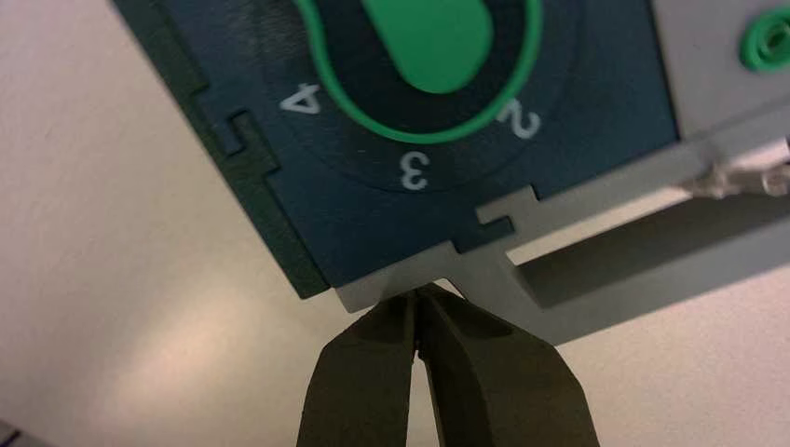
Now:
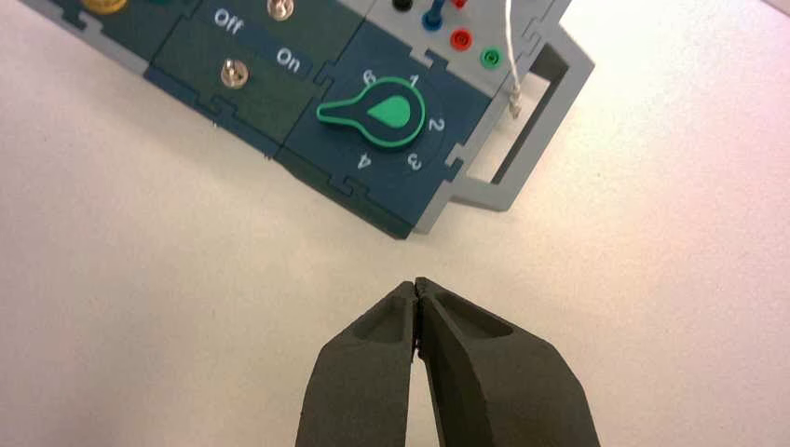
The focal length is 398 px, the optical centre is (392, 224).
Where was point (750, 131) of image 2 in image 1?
out of view
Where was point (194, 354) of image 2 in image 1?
[236, 240]
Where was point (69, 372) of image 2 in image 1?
[37, 231]
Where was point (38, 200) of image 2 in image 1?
out of view
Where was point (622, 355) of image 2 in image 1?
out of view
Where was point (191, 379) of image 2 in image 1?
[230, 276]
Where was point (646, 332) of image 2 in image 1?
out of view
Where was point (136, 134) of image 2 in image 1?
out of view
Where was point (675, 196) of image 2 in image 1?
out of view
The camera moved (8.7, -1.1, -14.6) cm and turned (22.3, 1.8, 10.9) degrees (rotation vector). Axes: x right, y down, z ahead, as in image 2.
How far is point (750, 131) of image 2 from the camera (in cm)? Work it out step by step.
Match in image 1: out of view, so can't triangulate
Estimated depth ≈ 33.5 cm
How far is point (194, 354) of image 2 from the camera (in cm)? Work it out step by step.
Match in image 1: (236, 240)
Lens distortion: small
Corrected for the turn = (236, 240) rotated by (-22.3, -1.8, -10.9) degrees = (225, 443)
Disparity in y = 443 − 354 = 89 px
Pixels from centre = 443 − 224 = 219 px
Depth = (focal length × move down − pixels from centre × move ahead) / disparity = (398 × (-1.1) − 219 × (-14.6)) / 89 = (-437.8 − (-3197.4)) / 89 = 2759.6 / 89 = 31.0 cm
